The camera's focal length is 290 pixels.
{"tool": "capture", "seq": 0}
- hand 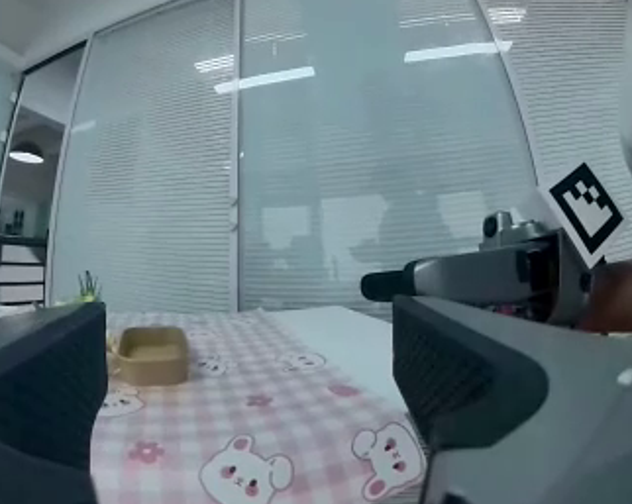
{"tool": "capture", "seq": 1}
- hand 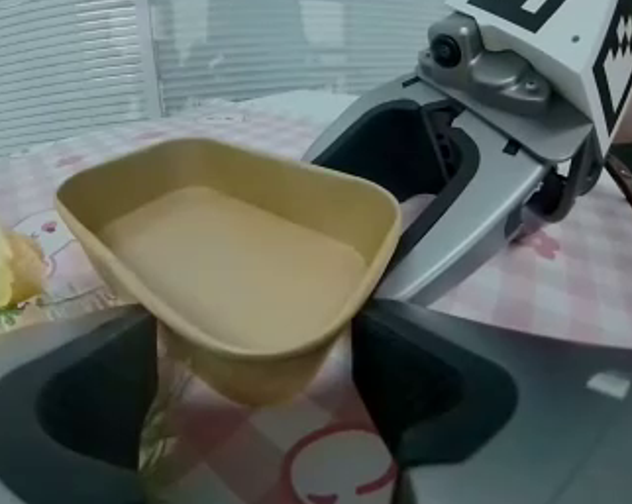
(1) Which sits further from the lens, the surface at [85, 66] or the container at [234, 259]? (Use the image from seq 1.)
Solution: The surface at [85, 66].
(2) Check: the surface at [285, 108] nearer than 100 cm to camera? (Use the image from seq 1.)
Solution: Yes.
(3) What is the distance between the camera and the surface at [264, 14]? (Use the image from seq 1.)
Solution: 53.0 cm.
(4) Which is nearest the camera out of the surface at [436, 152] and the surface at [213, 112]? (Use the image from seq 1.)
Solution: The surface at [436, 152].
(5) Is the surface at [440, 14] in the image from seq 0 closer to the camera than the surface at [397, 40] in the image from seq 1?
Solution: No.
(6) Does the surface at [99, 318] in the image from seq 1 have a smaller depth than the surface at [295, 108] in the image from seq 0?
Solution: Yes.
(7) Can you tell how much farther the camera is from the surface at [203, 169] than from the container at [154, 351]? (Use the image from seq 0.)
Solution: 60.0 cm.
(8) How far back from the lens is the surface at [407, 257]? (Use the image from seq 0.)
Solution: 102.8 cm.
